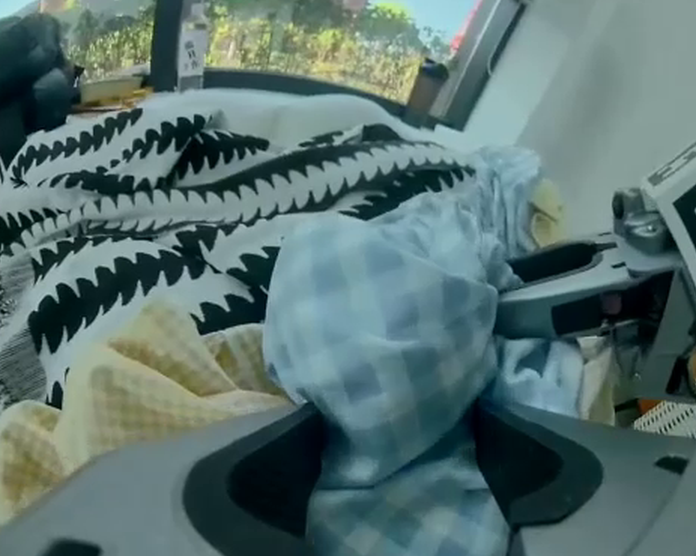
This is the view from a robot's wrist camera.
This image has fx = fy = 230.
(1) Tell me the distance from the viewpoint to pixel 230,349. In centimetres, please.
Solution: 12.4 centimetres
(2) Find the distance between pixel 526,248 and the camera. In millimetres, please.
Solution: 179 millimetres
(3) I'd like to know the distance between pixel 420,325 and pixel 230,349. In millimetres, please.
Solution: 109 millimetres
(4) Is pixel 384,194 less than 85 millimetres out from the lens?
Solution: no
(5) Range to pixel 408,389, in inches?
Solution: 2.5 inches
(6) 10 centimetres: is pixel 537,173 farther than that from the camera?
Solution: yes
